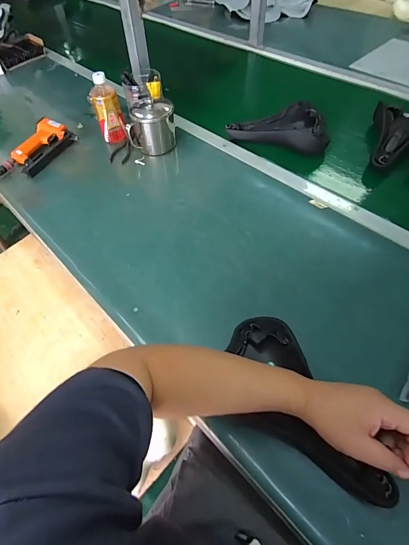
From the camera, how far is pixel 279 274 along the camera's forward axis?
637 millimetres

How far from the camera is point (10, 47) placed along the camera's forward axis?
1.184 metres

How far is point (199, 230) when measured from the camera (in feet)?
2.311

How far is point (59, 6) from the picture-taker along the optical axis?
1932 mm

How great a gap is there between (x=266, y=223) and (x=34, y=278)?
73.6 cm

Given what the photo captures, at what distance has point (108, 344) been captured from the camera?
884 mm

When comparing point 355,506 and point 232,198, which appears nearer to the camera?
point 355,506

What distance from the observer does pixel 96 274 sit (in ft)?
2.137

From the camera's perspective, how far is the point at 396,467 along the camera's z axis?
1.370 feet

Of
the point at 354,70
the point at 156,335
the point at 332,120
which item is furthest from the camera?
the point at 332,120

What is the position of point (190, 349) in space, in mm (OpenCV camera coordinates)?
(-20, 90, 416)

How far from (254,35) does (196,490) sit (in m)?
1.392

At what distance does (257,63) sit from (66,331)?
120.1 cm

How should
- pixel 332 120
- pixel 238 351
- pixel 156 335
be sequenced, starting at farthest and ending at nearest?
1. pixel 332 120
2. pixel 156 335
3. pixel 238 351

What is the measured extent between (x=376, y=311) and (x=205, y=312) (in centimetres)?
29.1

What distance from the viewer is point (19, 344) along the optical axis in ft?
2.930

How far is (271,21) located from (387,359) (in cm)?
149.4

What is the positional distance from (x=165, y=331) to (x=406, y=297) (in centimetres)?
42.4

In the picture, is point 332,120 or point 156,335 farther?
point 332,120

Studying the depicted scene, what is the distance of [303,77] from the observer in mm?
1171

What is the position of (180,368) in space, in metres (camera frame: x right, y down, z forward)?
(-0.031, 0.110, 0.407)

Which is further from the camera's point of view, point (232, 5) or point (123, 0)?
point (232, 5)

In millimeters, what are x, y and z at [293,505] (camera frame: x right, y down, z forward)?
(111, 294, 483)
